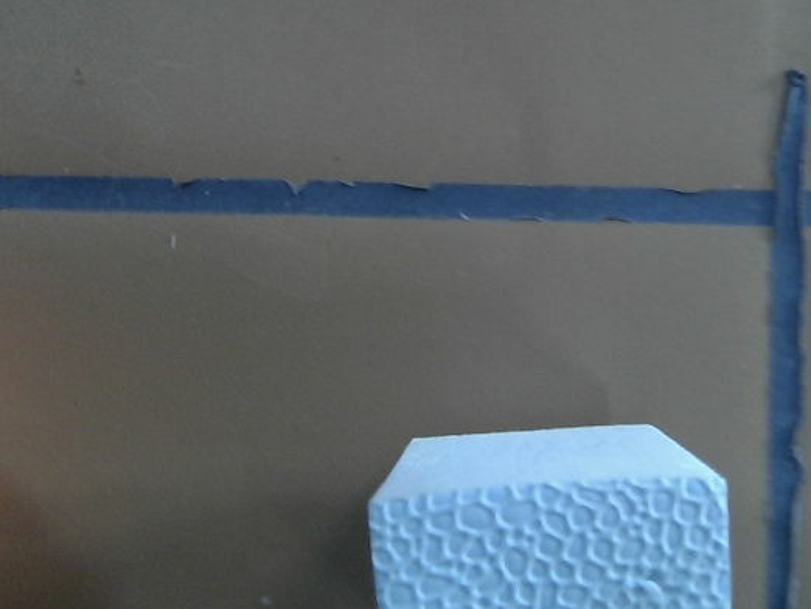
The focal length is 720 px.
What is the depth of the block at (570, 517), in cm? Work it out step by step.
Real size ≈ 6.4 cm
Edges: (370, 517), (726, 517)
Size in pixels = 726 - 370 = 356 px
Distance = focal length * real size / size in pixels = 720 * 6.4 / 356 = 12.9 cm
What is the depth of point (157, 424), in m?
0.193
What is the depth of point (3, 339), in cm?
19.4
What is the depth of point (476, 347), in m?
0.195
